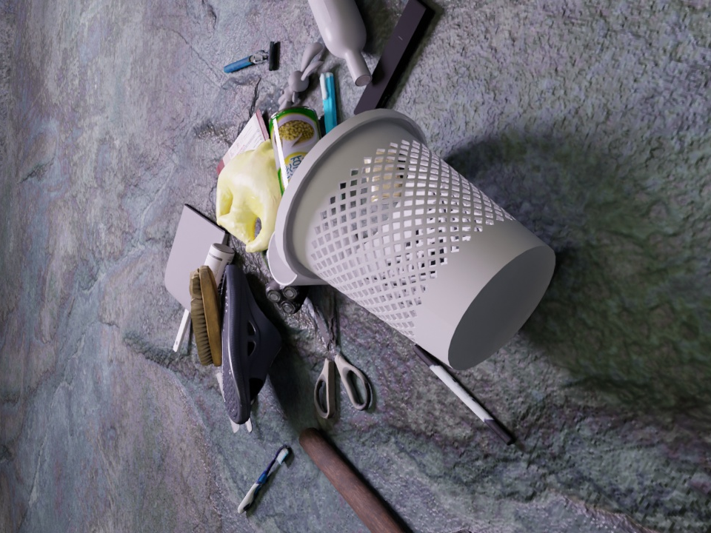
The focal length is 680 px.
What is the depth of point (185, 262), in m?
1.197
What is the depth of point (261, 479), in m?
1.019
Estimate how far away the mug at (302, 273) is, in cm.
86.1
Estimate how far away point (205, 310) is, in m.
1.061
